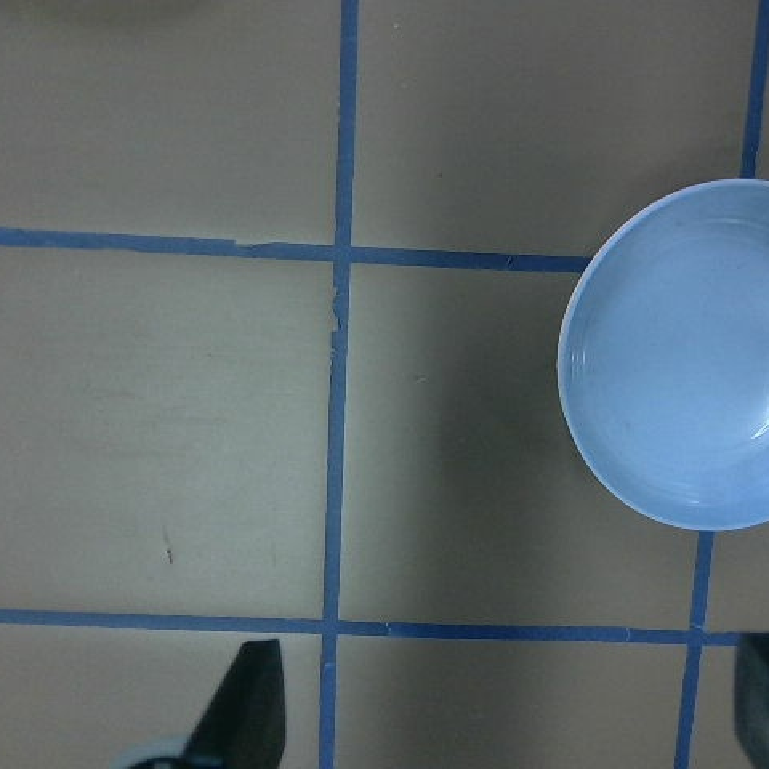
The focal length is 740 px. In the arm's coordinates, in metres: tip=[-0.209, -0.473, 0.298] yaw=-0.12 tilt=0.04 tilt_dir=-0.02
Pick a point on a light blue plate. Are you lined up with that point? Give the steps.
Light blue plate: pixel (724, 356)
Going straight down, the gripper lands at: (451, 425)
Gap right in the picture ≈ 0.169 m
Gap up in the picture ≈ 0.040 m
Picture right, in the arm's axes = (cos(yaw), sin(yaw)) = (cos(-0.12), sin(-0.12)) = (0.993, -0.120)
Picture up, in the arm's axes = (-sin(yaw), cos(yaw)) = (0.120, 0.993)
Move = gap right · picture right + gap up · picture up = 0.169 · (0.993, -0.120) + 0.040 · (0.120, 0.993) = (0.173, 0.019) m
New position = tip + move = (-0.209, -0.473) + (0.173, 0.019) = (-0.036, -0.454) m
Length of the move = √(0.173² + 0.019²) = 0.174 m
Lined up (within 0.02 m)? 0.174 ≥ 0.02, so no
